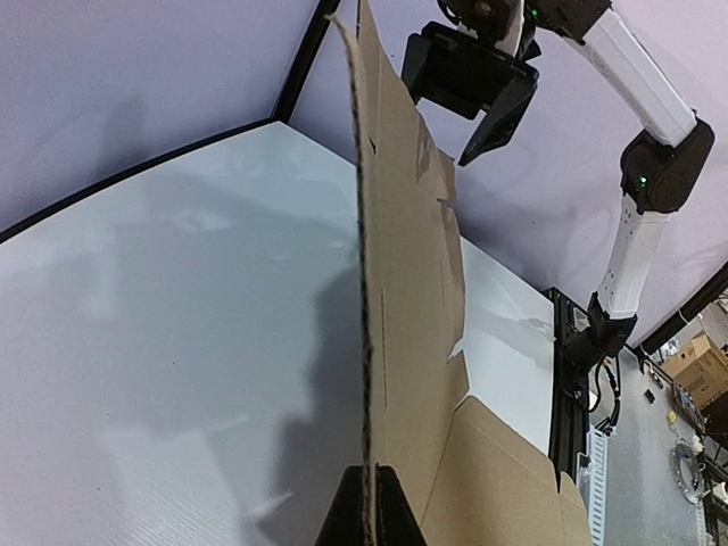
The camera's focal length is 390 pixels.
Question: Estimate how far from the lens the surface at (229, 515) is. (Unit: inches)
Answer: ~10.5 inches

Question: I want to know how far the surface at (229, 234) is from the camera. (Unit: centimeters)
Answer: ~49.4 centimeters

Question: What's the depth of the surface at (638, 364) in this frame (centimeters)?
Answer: ~72.2 centimeters

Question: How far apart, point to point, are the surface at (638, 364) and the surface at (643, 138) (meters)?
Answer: ~0.602 meters

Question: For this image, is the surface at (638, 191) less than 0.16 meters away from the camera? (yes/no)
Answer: No

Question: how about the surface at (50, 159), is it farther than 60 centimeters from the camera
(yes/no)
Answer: No

